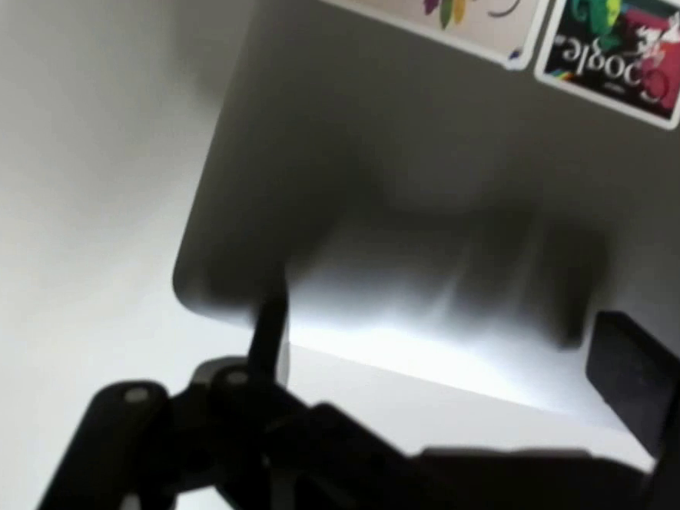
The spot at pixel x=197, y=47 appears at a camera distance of 207 millimeters.
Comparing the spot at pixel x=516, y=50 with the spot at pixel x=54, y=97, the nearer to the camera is the spot at pixel x=516, y=50.
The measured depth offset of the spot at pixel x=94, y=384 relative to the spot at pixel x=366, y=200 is 115 millimeters.
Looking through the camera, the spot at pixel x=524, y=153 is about 154 millimeters away.
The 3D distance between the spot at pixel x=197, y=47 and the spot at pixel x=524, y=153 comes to 125 millimeters.
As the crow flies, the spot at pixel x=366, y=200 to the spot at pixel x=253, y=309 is 43 millimeters.
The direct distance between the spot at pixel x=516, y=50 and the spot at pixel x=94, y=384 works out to 233 millimeters.
